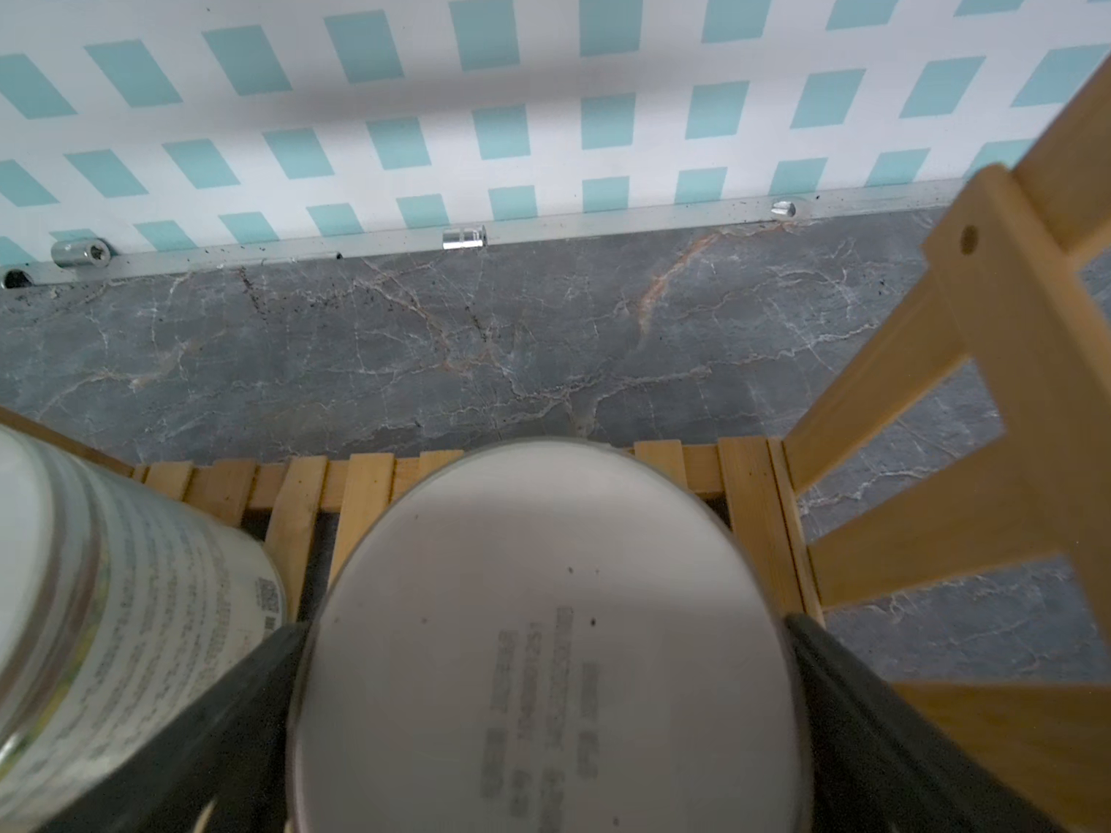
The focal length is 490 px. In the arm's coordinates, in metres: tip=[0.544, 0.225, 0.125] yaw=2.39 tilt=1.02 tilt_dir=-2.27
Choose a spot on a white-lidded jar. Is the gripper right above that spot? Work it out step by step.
White-lidded jar: at (58, 603)
Where the gripper would land: (546, 661)
Offset right in the picture ≈ -0.104 m
Offset up in the picture ≈ 0.010 m
Picture right, in the arm's axes = (cos(yaw), sin(yaw)) = (cos(2.39), sin(2.39)) = (-0.731, 0.683)
Picture up, in the arm's axes = (-sin(yaw), cos(yaw)) = (-0.683, -0.731)
Move = offset right · picture right + offset up · picture up = -0.104 · (-0.731, 0.683) + 0.010 · (-0.683, -0.731) = (0.069, -0.078) m
Target = tip + move = (0.544, 0.225) + (0.069, -0.078) = (0.613, 0.147) m
Distance to move = √(0.069² + (-0.078)²) = 0.104 m
Lined up (within 0.02 m)? 0.104 ≥ 0.02, so no
